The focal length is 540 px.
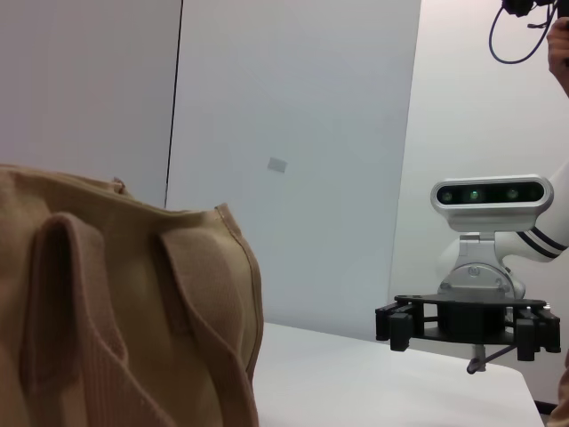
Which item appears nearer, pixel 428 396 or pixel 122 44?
pixel 428 396

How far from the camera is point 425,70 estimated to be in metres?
1.823

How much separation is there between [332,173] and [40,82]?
494 millimetres

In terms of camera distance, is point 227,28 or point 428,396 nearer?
point 428,396

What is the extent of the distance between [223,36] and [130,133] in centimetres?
26.7

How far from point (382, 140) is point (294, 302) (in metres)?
0.334

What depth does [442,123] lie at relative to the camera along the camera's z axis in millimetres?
1812

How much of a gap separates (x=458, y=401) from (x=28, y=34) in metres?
0.687

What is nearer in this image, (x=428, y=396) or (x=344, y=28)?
(x=428, y=396)

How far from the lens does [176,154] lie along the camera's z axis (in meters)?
1.068

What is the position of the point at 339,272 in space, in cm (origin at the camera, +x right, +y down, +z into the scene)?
(10.9, 10.2, 97.4)

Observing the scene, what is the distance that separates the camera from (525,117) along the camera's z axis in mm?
1737

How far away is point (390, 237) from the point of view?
0.942 meters

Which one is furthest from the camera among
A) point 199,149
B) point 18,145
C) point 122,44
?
point 199,149

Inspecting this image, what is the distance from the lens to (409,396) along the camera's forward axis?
69.1 centimetres

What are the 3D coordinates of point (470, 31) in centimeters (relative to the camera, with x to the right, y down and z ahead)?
(62.3, -59.8, 177.3)

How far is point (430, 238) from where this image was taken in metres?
1.850

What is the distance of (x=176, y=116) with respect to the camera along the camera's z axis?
1.064 metres

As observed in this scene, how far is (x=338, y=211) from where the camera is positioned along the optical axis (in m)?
0.969

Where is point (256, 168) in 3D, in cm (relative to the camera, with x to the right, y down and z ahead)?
(-4.1, -8.9, 101.5)

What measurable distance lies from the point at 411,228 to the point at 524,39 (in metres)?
0.690

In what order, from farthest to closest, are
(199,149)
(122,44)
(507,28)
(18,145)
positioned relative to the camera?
(507,28) > (199,149) > (122,44) > (18,145)

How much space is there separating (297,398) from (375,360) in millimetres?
223
